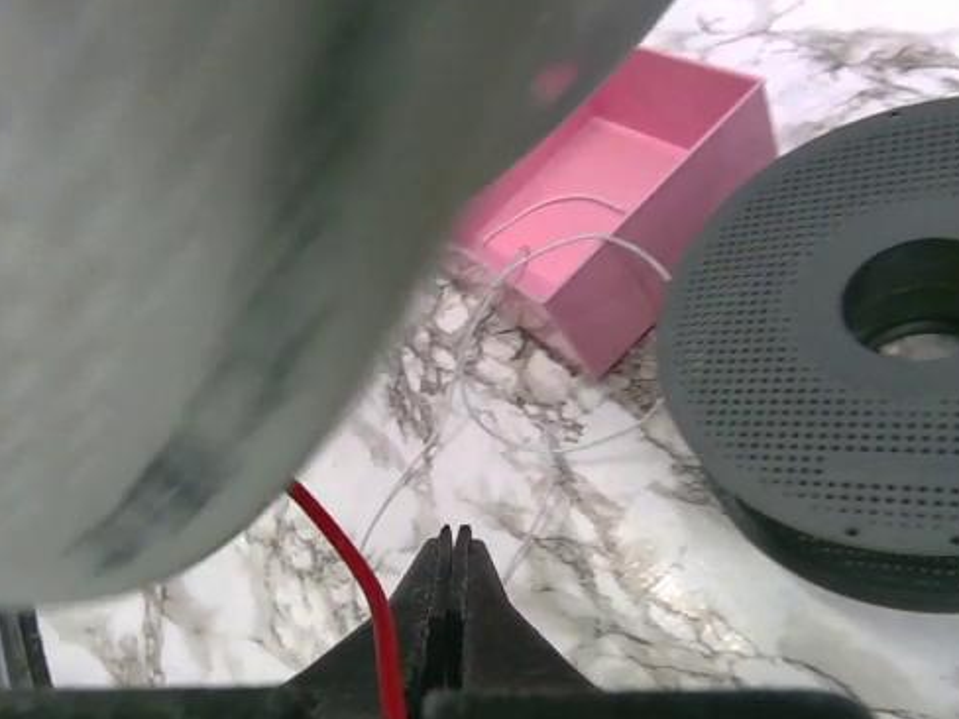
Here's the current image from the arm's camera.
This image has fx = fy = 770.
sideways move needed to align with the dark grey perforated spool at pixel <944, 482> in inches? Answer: I'd say 6.0 inches to the right.
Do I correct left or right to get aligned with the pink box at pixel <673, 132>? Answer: The answer is right.
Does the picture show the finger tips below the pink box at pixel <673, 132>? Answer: Yes.
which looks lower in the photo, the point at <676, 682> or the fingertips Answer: In the photo, the point at <676, 682> appears lower than the fingertips.
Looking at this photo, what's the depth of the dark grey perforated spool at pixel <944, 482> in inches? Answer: Roughly 9.7 inches.
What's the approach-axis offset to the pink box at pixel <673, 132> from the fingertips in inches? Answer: Still 14.1 inches.
